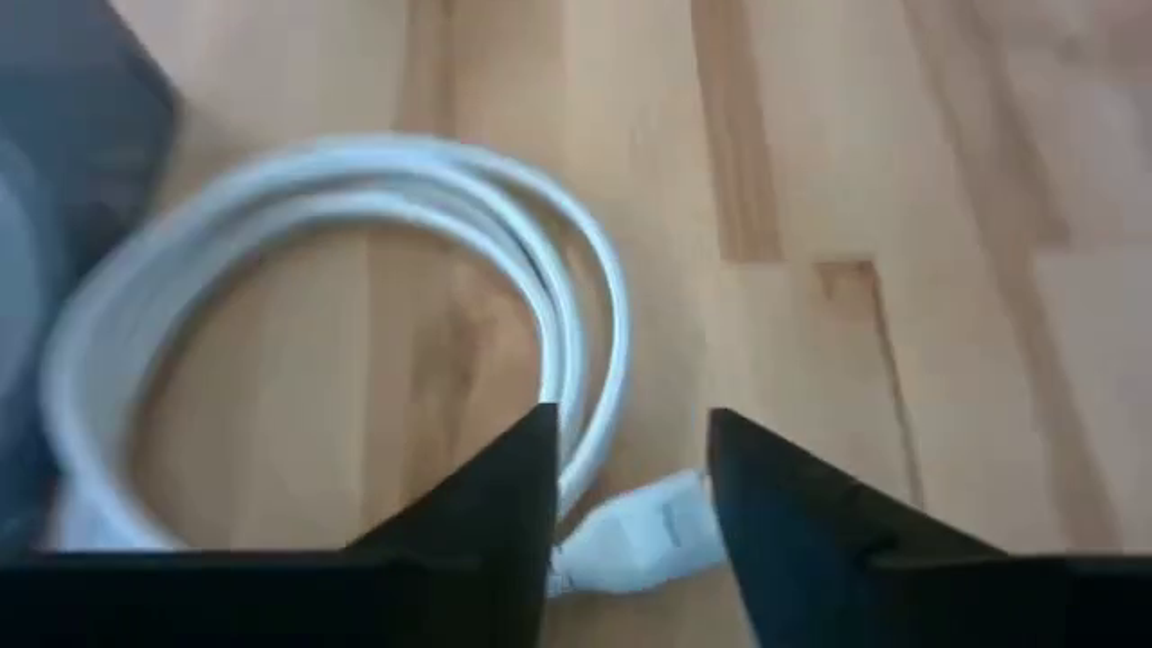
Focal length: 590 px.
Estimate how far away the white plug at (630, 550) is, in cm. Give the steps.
Actual size ≈ 2.1 cm
Edge pixels: (613, 500), (643, 588)
Size in the image = √((643 − 613)² + (588 − 500)²) = 93 px
Distance = focal length × actual size / size in the image = 590 × 2.1 / 93 = 13.3 cm
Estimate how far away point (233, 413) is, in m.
0.165
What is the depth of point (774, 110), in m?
0.192
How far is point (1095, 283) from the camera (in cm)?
16.4
